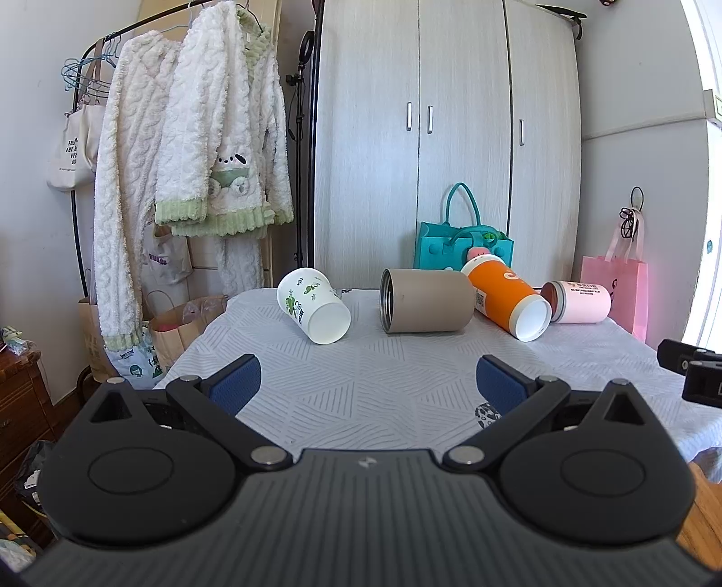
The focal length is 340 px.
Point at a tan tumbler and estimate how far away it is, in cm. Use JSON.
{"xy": [419, 300], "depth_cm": 36.9}
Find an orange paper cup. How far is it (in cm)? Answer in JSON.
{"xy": [507, 300], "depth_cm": 39.0}
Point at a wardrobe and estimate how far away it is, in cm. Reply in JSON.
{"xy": [434, 94], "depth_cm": 100.7}
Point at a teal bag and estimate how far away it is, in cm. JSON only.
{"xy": [442, 245], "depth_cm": 93.9}
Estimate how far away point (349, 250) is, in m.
1.128
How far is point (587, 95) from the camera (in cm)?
100.3
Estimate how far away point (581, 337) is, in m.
0.389
